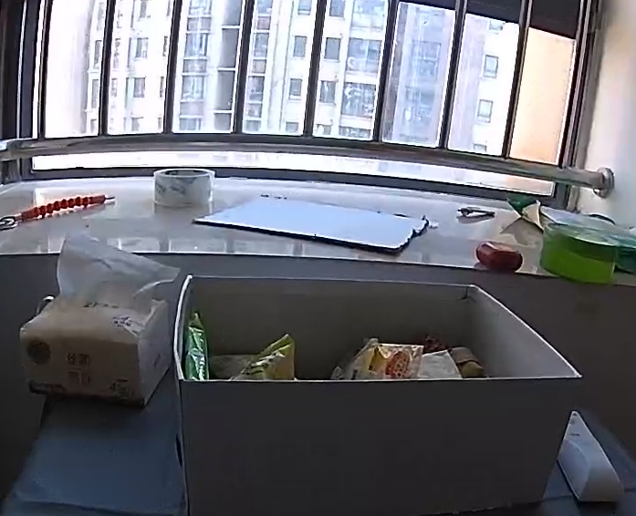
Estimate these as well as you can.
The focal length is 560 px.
Need the closer of point (50, 375) and the white cardboard box at pixel (374, 440) to the camera.
The white cardboard box at pixel (374, 440)
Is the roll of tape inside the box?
No, the roll of tape is on the windowsill.
How far are point (353, 2) and the white cardboard box at pixel (374, 440) from each other, in inches?
33.8 inches
Hey, which is nearer the camera, point (70, 294) or point (56, 119)?
Point (70, 294)
At what distance from the camera does the tissue pack at pixel (97, 354) appear, in inches?
19.5 inches
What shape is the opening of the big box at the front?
Roughly rectangular
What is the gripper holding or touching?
Nothing; no gripper is visible
